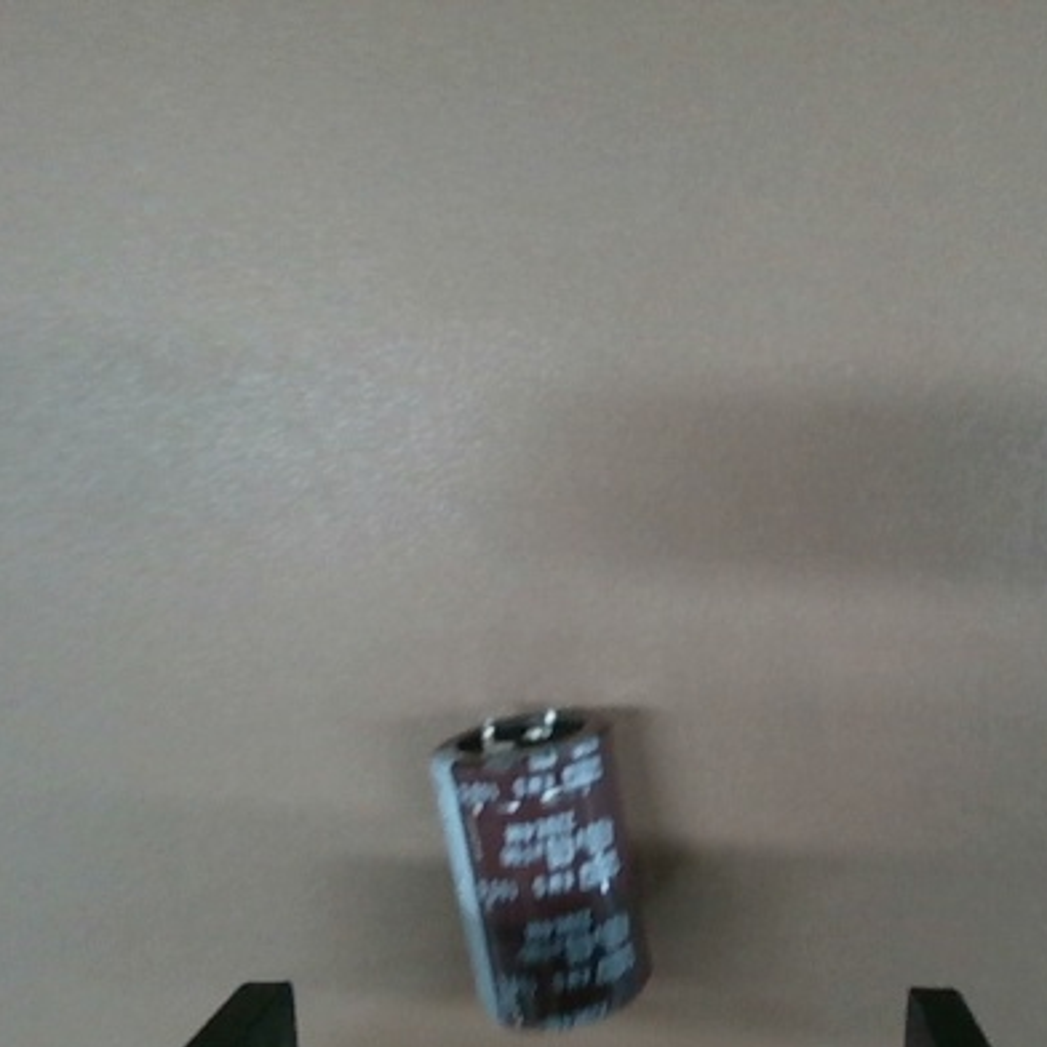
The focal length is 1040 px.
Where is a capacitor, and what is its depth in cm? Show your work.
Position in the image: (543, 872)
Edges: (516, 714), (565, 1027)
Apparent size = sqrt((565 - 516)**2 + (1027 - 714)**2) = 317 px
Real size ~ 5.3 cm
Distance = focal length * real size / apparent size = 1040 * 5.3 / 317 = 17.4 cm
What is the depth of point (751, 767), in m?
0.185
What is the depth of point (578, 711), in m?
0.184
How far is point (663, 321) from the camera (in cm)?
17.1
